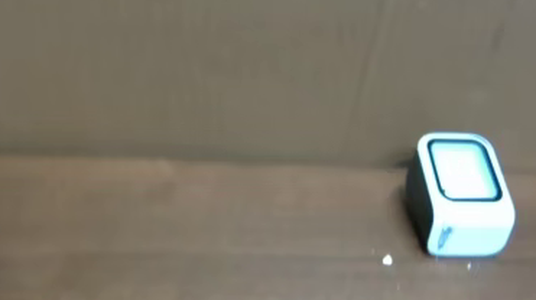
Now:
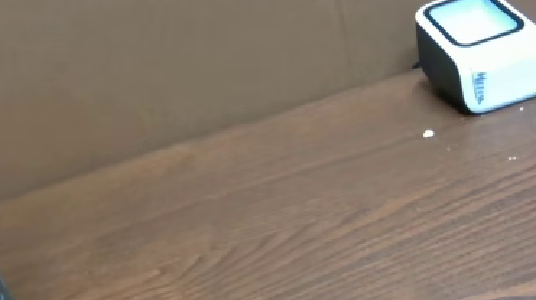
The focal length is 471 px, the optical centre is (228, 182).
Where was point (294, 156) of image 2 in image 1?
[267, 231]
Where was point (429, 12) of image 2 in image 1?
[432, 144]
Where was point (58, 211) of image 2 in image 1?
[31, 198]
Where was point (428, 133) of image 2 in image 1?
[387, 259]
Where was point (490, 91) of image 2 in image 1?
[450, 243]
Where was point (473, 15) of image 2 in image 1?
[465, 164]
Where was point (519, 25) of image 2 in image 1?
[497, 195]
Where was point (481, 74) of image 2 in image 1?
[450, 228]
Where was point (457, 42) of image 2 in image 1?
[442, 191]
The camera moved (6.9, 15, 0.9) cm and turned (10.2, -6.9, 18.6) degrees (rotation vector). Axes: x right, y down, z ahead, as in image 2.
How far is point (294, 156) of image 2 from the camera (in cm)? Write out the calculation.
In image 1: (267, 231)
Lens distortion: small
With the camera's turn undone = (267, 231) rotated by (-10.2, 6.9, -18.6) degrees = (355, 293)
Disparity in y = 293 − 156 = 137 px
Pixels from centre = 293 − 182 = 111 px
Depth = (focal length × move down − pixels from centre × move ahead) / disparity = (471 × 15 − 111 × 0.9) / 137 = (7065 − 99.9) / 137 = 6965.1 / 137 = 50.8 cm
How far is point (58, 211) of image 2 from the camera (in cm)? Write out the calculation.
In image 1: (31, 198)
Lens distortion: small
With the camera's turn undone = (31, 198) rotated by (-10.2, 6.9, -18.6) degrees = (117, 333)
Disparity in y = 333 − 211 = 122 px
Pixels from centre = 333 − 182 = 151 px
Depth = (focal length × move down − pixels from centre × move ahead) / disparity = (471 × 15 − 151 × 0.9) / 122 = (7065 − 135.9) / 122 = 6929.1 / 122 = 56.8 cm
